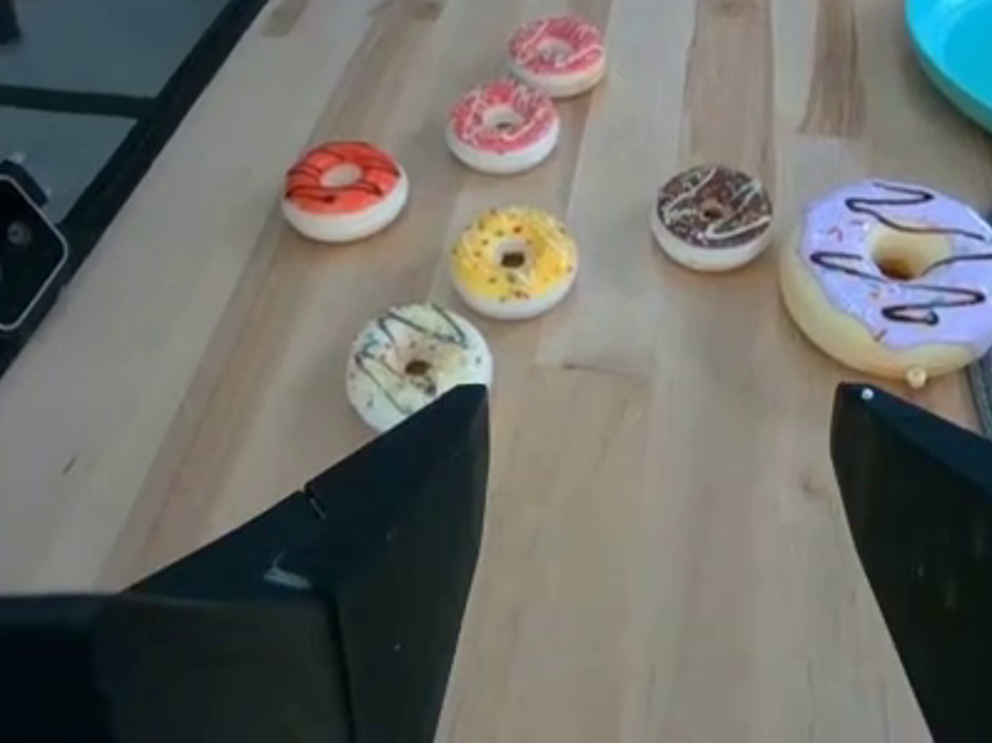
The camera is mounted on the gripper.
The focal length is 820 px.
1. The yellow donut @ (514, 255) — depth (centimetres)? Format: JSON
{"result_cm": 31.3}
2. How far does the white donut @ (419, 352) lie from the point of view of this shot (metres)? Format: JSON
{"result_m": 0.275}
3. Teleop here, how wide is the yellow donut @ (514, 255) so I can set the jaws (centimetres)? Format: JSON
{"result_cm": 4.6}
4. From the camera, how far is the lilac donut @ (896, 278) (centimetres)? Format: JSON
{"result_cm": 30.4}
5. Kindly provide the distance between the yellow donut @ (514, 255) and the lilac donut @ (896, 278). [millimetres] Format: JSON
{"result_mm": 144}
